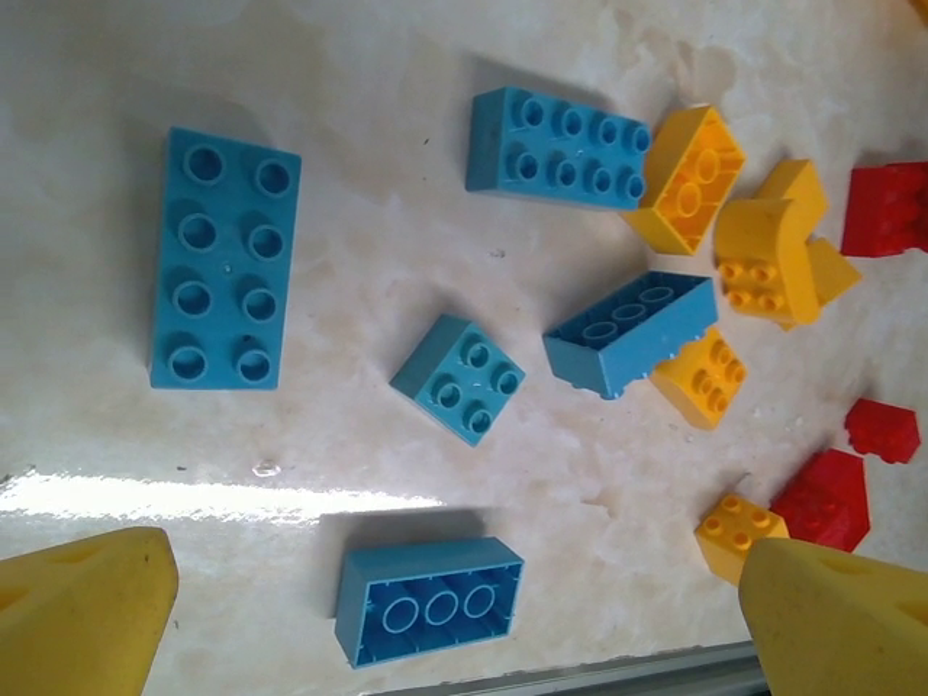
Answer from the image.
Input: To tow the small blue brick located at column 456, row 376 farther from the blue lego located at column 229, row 189, which way should the robot drag it, left or right?
Output: right
Input: Suppose the picture is reflected across a vertical line. Would the small blue brick located at column 456, row 376 then sit to the left or right of the blue lego located at column 229, row 189?
Output: left
